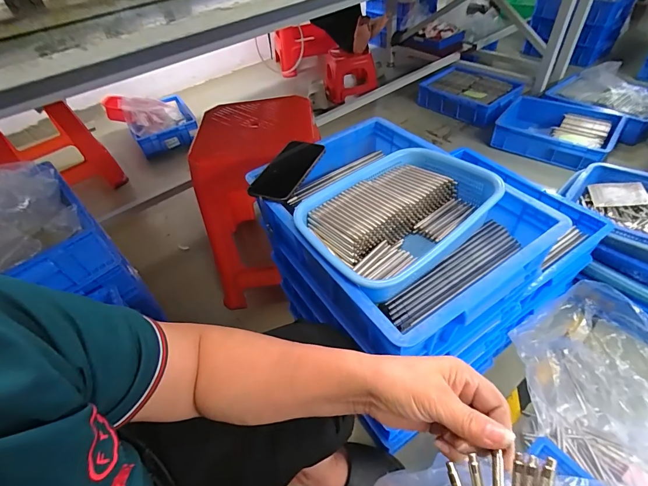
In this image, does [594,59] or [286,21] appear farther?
[594,59]

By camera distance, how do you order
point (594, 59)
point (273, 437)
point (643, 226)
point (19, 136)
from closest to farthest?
point (273, 437), point (643, 226), point (19, 136), point (594, 59)

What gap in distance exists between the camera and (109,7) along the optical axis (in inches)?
20.38

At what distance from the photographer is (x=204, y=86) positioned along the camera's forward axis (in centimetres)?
211.3

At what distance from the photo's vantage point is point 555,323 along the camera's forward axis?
2.656ft

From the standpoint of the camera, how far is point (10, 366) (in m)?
0.176

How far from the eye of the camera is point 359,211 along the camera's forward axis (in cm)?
51.8

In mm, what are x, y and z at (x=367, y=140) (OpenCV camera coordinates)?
(89, -210, 693)

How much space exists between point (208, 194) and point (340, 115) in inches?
38.34

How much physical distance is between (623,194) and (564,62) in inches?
46.02

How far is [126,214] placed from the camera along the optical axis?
44.70 inches

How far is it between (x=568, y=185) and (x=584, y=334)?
1.226 feet

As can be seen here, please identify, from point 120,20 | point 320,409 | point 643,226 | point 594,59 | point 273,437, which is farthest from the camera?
point 594,59

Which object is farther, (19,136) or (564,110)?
(19,136)

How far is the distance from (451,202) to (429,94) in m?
1.423

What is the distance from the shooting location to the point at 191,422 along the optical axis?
37.3 centimetres

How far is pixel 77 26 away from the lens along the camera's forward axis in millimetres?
497

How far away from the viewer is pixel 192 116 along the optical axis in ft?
5.286

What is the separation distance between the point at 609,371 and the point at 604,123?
3.481ft

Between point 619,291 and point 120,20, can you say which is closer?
point 120,20

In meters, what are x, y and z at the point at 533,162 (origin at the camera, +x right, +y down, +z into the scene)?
(0.854, -0.329, 1.381)

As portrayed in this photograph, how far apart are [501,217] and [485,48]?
204.5cm

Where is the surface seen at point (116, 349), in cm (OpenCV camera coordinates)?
(-16.1, 8.3, 26.3)
